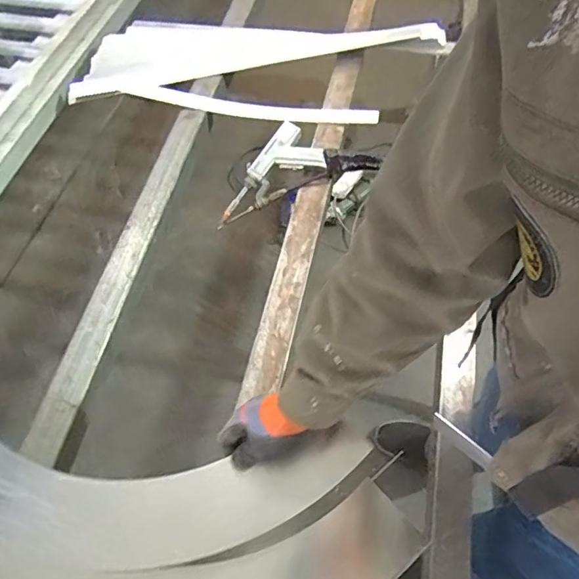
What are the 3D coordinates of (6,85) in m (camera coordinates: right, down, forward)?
(-0.667, -0.481, 1.189)

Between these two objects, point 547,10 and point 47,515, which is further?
point 47,515

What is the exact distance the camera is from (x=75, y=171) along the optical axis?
189.4 cm

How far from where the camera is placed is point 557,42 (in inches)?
9.38

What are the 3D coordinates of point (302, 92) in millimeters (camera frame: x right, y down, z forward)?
(34, -527, 1345)

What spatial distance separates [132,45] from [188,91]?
0.248 m

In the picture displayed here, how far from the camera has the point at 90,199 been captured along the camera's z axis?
1.950 m

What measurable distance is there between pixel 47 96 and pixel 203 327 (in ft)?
2.415

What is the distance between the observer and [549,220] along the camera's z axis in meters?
0.278

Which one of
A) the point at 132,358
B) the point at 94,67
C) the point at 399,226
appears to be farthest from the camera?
the point at 132,358

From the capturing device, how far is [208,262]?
5.373 ft

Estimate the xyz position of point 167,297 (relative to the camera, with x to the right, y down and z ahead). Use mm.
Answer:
(-382, 24, 1578)

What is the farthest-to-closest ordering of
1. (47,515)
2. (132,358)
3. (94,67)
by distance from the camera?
(132,358) > (94,67) > (47,515)

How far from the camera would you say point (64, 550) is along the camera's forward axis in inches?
23.94

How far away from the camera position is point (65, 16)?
1358 millimetres

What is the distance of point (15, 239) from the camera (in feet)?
5.900

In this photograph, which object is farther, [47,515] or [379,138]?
[379,138]

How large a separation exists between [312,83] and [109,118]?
1062 mm

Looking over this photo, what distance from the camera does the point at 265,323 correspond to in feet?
2.683

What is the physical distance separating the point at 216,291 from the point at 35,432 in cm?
92.0

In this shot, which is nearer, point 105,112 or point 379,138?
point 379,138

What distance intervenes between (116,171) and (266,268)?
0.778 meters

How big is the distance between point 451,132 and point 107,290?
2.205ft
